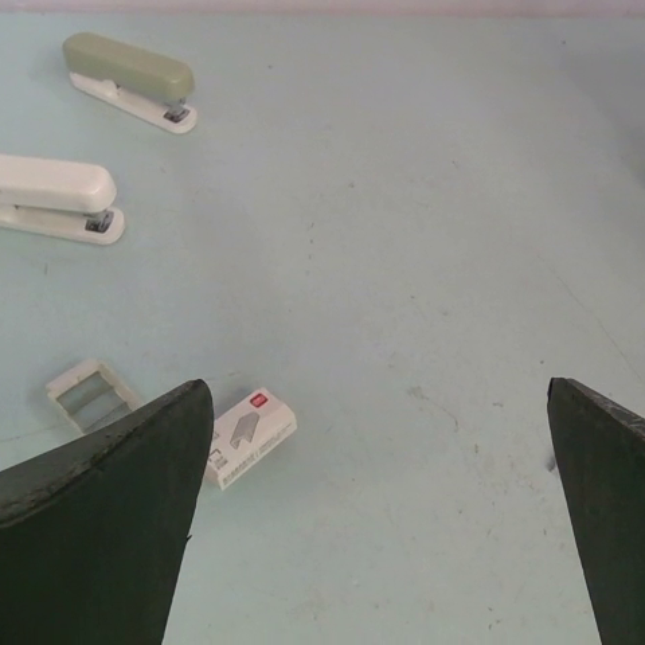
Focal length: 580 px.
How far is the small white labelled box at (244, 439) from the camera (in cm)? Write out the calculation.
True size ≈ 3.2 cm
Endpoints: (223, 414), (259, 457)
Apparent size = √((259 − 223)² + (457 − 414)²) = 56 px
Depth = focal length × true size / apparent size = 580 × 3.2 / 56 = 33.1 cm
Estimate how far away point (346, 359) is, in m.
0.38
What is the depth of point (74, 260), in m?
0.37
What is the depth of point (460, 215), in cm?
47.8
